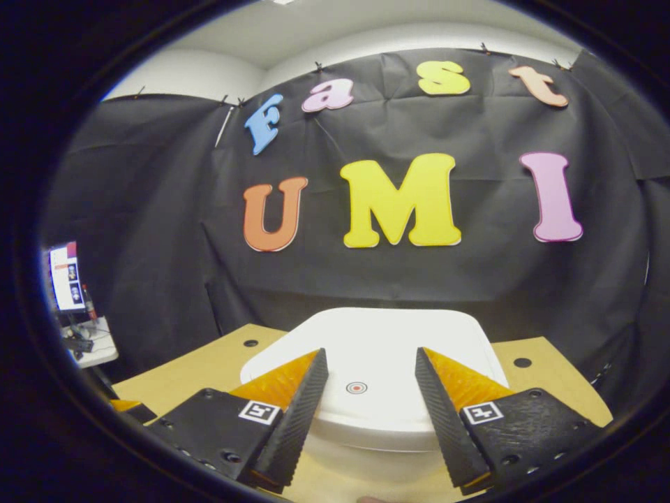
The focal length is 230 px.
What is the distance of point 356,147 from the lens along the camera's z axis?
2.160 ft

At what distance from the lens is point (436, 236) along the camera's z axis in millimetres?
557

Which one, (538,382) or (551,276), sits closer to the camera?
(538,382)

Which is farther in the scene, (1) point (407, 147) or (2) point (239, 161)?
(2) point (239, 161)

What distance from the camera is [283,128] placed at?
2.664 ft

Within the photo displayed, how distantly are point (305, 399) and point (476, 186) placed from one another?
630 mm

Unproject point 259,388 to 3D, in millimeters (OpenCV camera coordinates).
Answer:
(-41, 74, 86)

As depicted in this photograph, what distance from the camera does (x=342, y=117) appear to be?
26.90 inches

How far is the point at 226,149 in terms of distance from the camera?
3.130 ft

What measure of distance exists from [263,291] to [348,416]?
2.717 ft

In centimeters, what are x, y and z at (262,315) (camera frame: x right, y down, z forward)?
(-32.1, 30.1, 88.7)

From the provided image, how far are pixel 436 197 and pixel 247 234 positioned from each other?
718 millimetres

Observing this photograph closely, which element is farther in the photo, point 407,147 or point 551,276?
point 407,147

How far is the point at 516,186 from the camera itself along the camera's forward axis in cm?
42.8

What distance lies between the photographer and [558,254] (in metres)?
0.372

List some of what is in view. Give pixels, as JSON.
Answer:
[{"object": "lid", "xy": [372, 349]}]

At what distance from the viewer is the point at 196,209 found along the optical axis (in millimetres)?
923

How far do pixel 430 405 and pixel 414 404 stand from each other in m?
0.013
